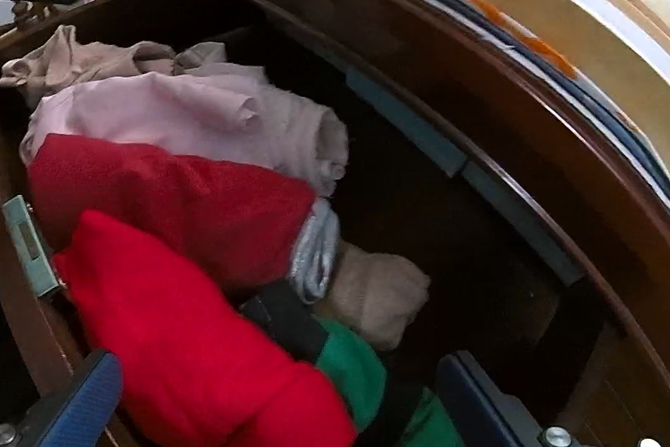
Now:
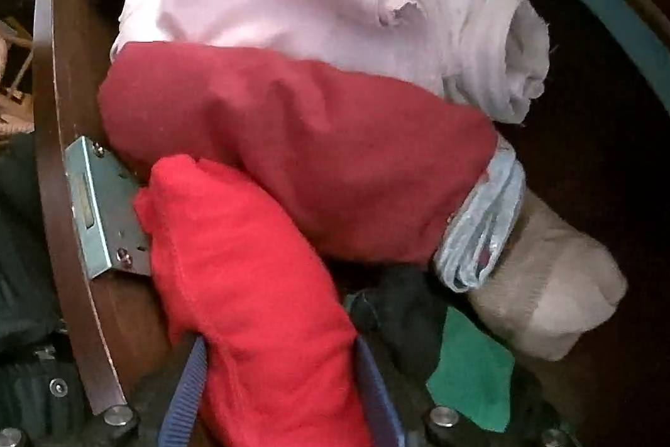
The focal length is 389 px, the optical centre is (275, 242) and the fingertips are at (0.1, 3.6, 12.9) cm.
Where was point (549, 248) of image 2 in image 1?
[364, 263]
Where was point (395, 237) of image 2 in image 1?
[257, 267]
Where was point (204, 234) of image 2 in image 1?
[123, 267]
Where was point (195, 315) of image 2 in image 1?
[121, 328]
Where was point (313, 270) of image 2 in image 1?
[207, 288]
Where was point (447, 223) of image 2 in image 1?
[291, 254]
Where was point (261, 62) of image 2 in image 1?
[155, 153]
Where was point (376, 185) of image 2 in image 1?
[241, 233]
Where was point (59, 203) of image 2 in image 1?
[1, 243]
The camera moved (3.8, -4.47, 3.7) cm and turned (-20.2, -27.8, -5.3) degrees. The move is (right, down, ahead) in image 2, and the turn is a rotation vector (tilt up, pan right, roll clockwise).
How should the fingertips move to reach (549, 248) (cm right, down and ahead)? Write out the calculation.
Same point in image 1: (364, 263)
Lens distortion: large, but it has little effect on this depth
Corrected for the turn = (364, 263) rotated by (20.2, 27.8, 5.3) degrees = (627, 127)
Disparity in y = 127 - 248 = -121 px
Pixels from centre = 127 - 242 = -115 px
Depth = (focal length · move down - pixels from centre · move ahead) / disparity = (389 · (-4.47) - (-115) · 3.7) / (-121) = (-1738.83 - (-425.5)) / (-121) = -1313.33 / (-121) = 10.9 cm
Right of the camera ≈ 9.4 cm
Down from the camera ≈ 0.2 cm
From the fingertips = (right, down, depth) - fingertips = (9.4, 0.2, 10.9) - (0.1, 3.6, 12.9) = (9.3, -3.4, -2.0) cm
Between the fingers? no
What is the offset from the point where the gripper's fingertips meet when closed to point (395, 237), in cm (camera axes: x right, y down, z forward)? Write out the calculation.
Same point in image 1: (257, 267)
Lens distortion: small
Corrected for the turn = (257, 267) rotated by (20.2, 27.8, 5.3) degrees = (468, 127)
Disparity in y = 127 - 237 = -110 px
Pixels from centre = 127 - 242 = -115 px
Depth = (focal length · move down - pixels from centre · move ahead) / disparity = (389 · (-4.47) - (-115) · 3.7) / (-110) = (-1738.83 - (-425.5)) / (-110) = -1313.33 / (-110) = 11.9 cm
Right of the camera = (x - centre x) · depth / focal length = (395 - 275) · 11.9 / 389 = 3.7 cm
Down from the camera = (y - centre y) · depth / focal length = (237 - 242) · 11.9 / 389 = -0.2 cm
From the fingertips = (right, down, depth) - fingertips = (3.7, -0.2, 11.9) - (0.1, 3.6, 12.9) = (3.6, -3.8, -1.0) cm
Between the fingers? no
